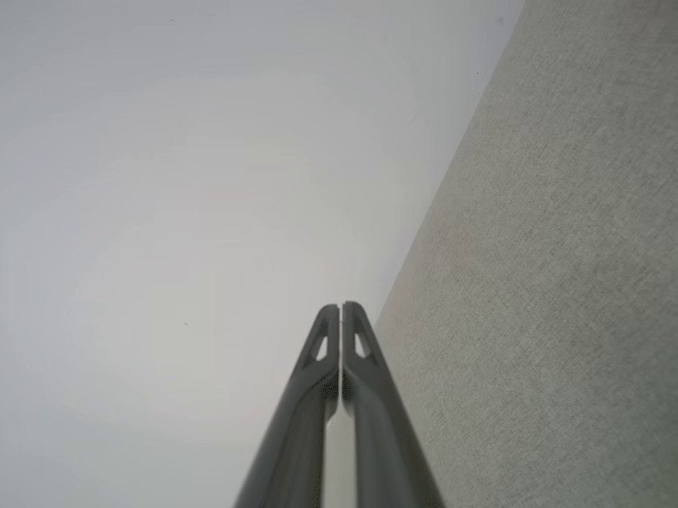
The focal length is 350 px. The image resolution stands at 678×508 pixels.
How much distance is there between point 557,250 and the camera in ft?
0.642

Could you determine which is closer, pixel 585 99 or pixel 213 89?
pixel 585 99

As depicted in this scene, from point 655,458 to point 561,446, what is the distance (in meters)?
0.045

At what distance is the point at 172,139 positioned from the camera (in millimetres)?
474

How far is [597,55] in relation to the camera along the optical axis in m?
0.194

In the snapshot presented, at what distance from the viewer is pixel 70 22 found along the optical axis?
39.6 centimetres

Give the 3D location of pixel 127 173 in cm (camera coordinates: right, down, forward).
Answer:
(-30.2, -11.4, 48.5)

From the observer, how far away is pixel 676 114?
0.141m

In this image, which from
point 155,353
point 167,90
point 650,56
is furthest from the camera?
point 155,353

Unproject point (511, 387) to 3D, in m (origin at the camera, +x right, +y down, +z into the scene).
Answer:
(0.104, 0.081, 0.209)

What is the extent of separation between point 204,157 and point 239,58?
5.52 inches

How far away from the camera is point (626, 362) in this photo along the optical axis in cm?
14.6

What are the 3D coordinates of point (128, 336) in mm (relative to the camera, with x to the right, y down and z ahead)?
(-368, 144, 596)

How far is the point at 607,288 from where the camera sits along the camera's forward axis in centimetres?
16.1

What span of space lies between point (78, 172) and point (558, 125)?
56.9cm

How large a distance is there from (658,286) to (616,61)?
12.4 cm

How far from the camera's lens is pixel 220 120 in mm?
472

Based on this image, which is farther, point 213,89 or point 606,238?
point 213,89

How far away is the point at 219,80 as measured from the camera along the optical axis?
1.483 feet

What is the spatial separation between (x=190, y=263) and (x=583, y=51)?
0.541 metres

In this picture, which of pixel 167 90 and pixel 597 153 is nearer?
pixel 597 153

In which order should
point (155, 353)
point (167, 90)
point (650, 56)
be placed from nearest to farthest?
point (650, 56), point (167, 90), point (155, 353)

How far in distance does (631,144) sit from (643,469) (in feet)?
0.463
